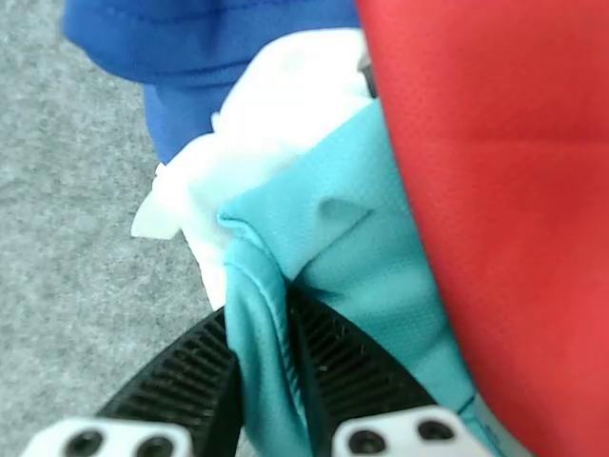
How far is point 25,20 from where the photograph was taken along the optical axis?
5.54 inches

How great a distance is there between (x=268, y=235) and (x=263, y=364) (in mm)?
31

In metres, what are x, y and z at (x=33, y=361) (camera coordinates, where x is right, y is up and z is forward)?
(-0.078, -0.041, 0.130)

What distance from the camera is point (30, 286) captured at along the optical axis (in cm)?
13.2

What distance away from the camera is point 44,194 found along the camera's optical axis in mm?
135

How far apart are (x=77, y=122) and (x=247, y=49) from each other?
59mm

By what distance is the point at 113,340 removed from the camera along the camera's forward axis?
0.131 meters

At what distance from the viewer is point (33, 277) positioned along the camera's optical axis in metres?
0.132

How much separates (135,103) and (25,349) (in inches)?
3.25

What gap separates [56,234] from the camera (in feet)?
0.440

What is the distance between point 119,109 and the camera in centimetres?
13.9

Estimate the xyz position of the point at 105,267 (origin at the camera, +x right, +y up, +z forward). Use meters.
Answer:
(-0.058, -0.013, 0.134)

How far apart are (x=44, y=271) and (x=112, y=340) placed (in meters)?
0.030

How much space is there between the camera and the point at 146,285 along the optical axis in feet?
0.439

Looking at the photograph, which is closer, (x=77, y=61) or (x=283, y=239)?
(x=283, y=239)

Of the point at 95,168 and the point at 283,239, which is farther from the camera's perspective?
the point at 95,168
